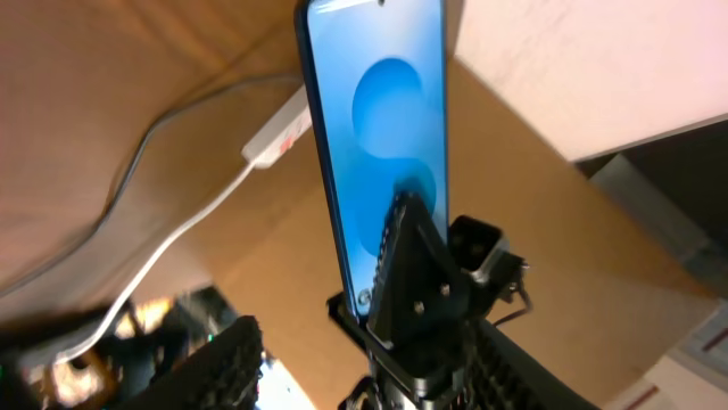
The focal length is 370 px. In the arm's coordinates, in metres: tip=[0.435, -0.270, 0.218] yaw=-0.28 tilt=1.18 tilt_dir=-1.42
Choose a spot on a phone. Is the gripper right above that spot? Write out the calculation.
Phone: at (370, 40)
Where the gripper would land: above the picture
Error right in the picture: about 0.075 m
Error up in the picture: about -0.040 m
Picture right, in the arm's axes = (cos(yaw), sin(yaw)) = (cos(-0.28), sin(-0.28)) = (0.961, -0.276)
Picture up, in the arm's axes = (-sin(yaw), cos(yaw)) = (0.276, 0.961)
Move = error right * picture right + error up * picture up = 0.075 * (0.961, -0.276) + (-0.040) * (0.276, 0.961) = (0.061, -0.059) m
Goal = tip + move = (0.435, -0.270) + (0.061, -0.059) = (0.496, -0.329) m
Distance to move = sqrt(0.061^2 + (-0.059)^2) = 0.085 m
Lined up (within 0.02 m)? 0.085 >= 0.02, so no
